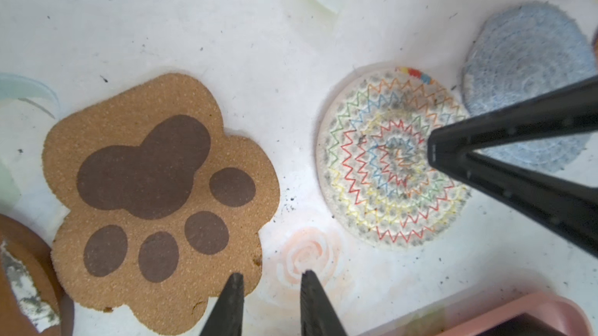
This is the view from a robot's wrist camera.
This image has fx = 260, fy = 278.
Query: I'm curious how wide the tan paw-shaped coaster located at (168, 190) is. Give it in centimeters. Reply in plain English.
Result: The width across the tan paw-shaped coaster located at (168, 190) works out to 11.6 cm.
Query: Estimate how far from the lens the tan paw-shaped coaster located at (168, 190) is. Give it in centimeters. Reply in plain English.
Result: From where the picture was taken, the tan paw-shaped coaster located at (168, 190) is about 13.7 cm away.
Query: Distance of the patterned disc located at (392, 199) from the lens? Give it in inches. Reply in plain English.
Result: The camera is separated from the patterned disc located at (392, 199) by 6.2 in.
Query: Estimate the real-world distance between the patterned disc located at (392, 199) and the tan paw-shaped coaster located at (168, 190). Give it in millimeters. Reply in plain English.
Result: The vector from the patterned disc located at (392, 199) to the tan paw-shaped coaster located at (168, 190) has a length of 129 mm.
